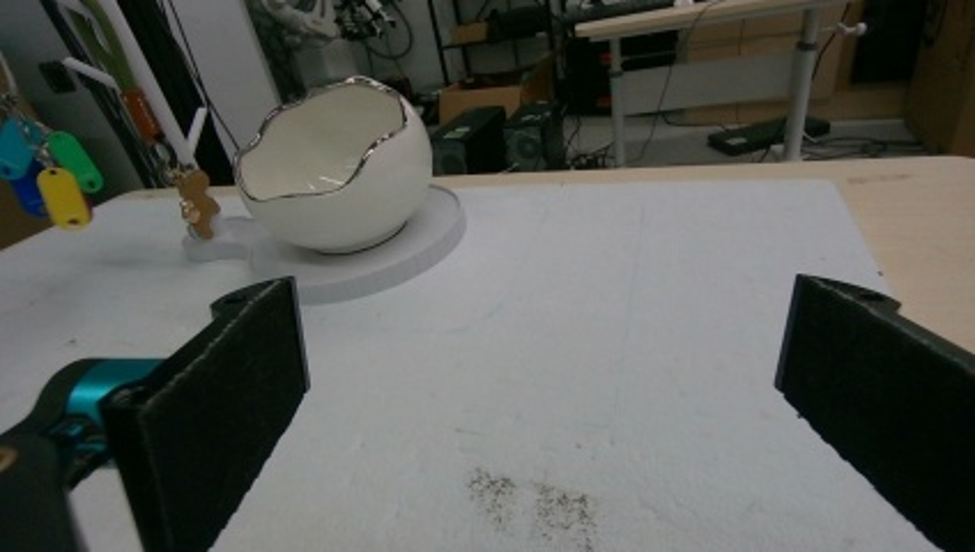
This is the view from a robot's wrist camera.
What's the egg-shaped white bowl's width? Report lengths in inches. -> approximately 5.0 in
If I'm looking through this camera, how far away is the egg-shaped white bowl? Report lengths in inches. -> approximately 15.6 in
